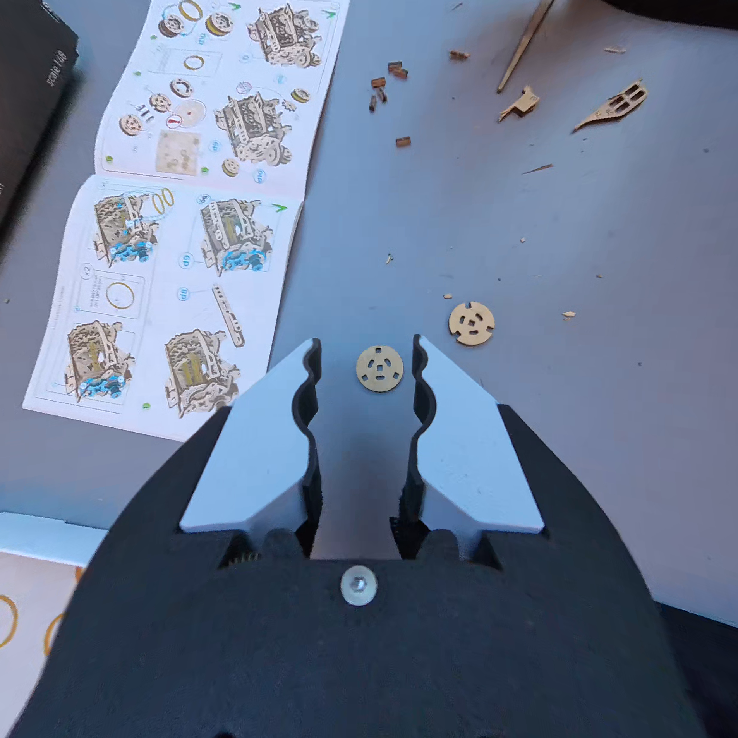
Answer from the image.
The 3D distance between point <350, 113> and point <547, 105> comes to 12 cm.
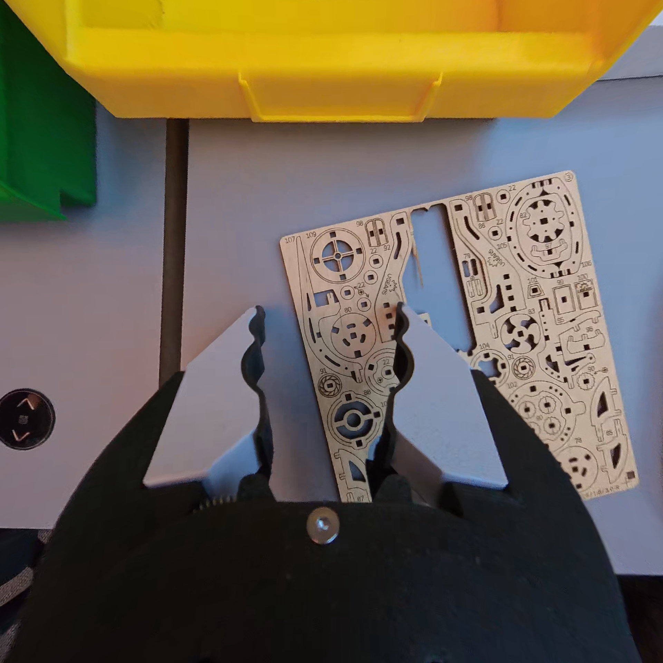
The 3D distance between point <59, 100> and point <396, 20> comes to 18 cm.
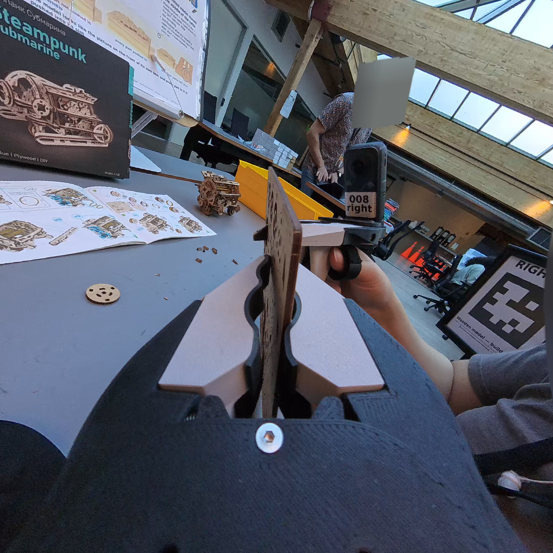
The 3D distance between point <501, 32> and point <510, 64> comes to 41 cm.
